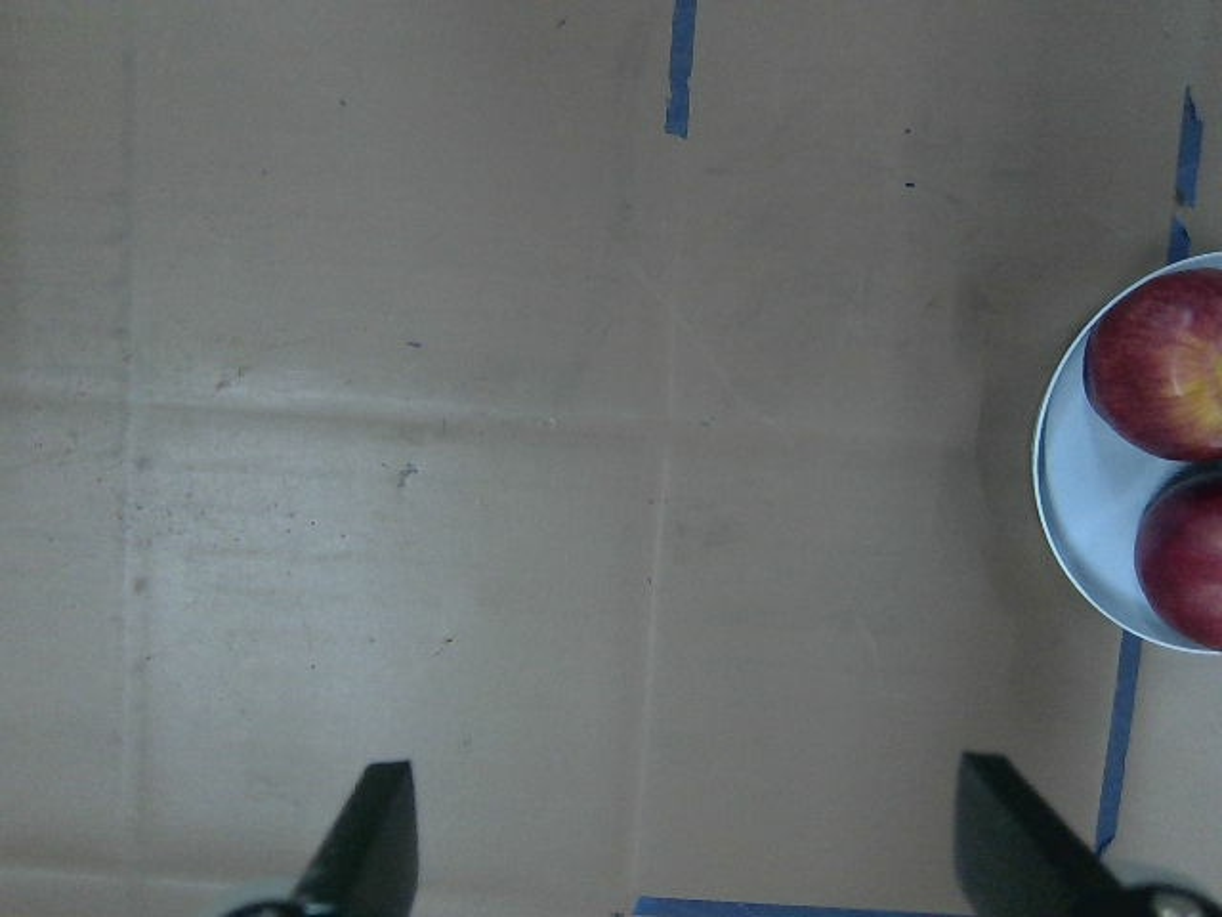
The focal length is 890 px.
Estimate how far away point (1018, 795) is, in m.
0.128
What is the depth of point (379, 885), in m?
0.125
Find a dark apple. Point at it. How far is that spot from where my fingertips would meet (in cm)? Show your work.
Where the fingertips would meet: at (680, 780), depth: about 16.0 cm
Dark apple: at (1156, 344), depth: about 34.1 cm
Forward = object depth - fingertip depth = 34.1 - 16.0 = 18.1 cm
Right of the fingertips: about 19.7 cm
Down from the fingertips: about -10.3 cm
Total distance = sqrt(forward^2 + right^2 + down^2) = sqrt(18.1^2 + 19.7^2 + (-10.3)^2) = 28.7 cm
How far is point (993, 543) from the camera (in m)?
0.415
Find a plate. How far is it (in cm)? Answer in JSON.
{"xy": [1096, 482], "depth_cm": 40.2}
